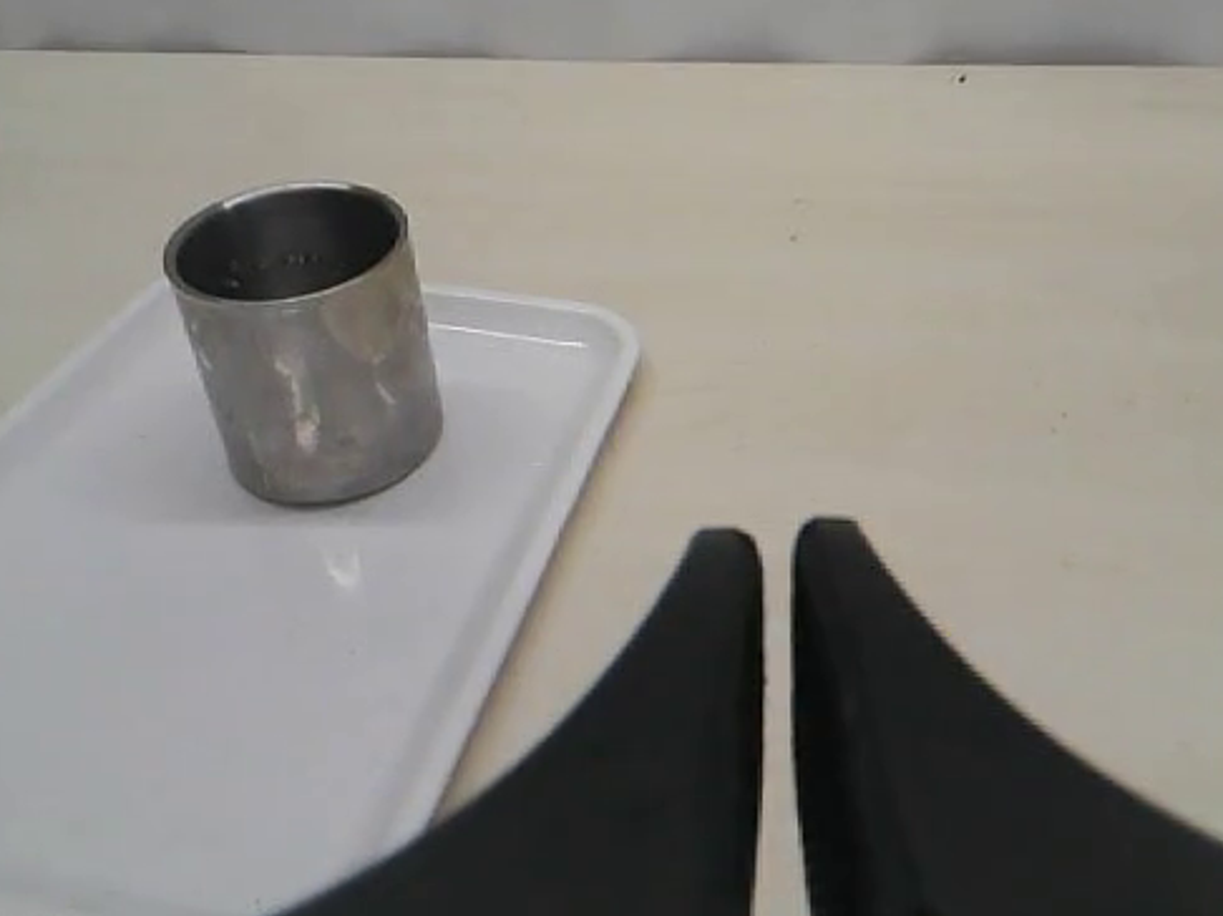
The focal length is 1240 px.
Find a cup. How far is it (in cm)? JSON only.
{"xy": [340, 298], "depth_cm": 36.3}
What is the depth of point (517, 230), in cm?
54.6
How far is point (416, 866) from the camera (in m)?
0.06
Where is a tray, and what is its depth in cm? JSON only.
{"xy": [207, 695], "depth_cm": 33.7}
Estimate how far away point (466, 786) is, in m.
0.32
